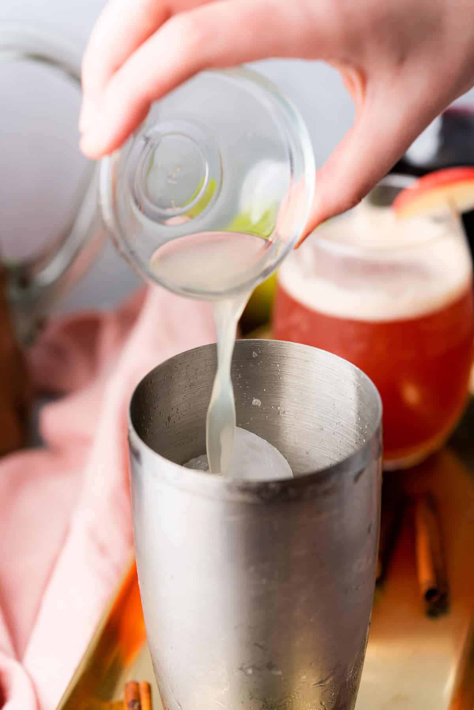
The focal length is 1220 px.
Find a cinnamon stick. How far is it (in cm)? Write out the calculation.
Position in the image: (431, 557)
Opposite edges: (424, 495), (436, 615)
Apparent size = sqrt((436 - 424)^2 + (615 - 495)^2) = 121 px
Physical size: about 5.5 cm
Depth = focal length * physical size / apparent size = 1220 * 5.5 / 121 = 55.5 cm
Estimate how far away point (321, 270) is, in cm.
60.5
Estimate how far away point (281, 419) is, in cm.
46.2
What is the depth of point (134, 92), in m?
0.392
